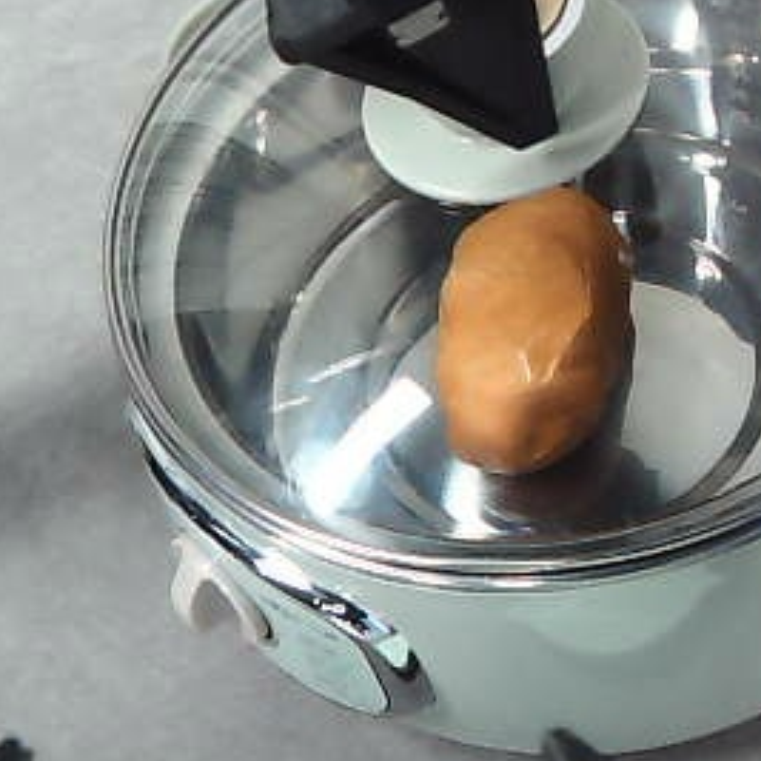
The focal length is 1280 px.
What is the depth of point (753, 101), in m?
0.388
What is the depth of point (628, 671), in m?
0.322
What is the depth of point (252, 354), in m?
0.433
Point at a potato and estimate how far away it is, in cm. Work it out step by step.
Location: (531, 346)
Edge pixels: (440, 330), (631, 330)
Apparent size = 631 - 440 = 191 px
Physical size ≈ 5.6 cm
Depth = focal length · physical size / apparent size = 1280 · 5.6 / 191 = 37.5 cm
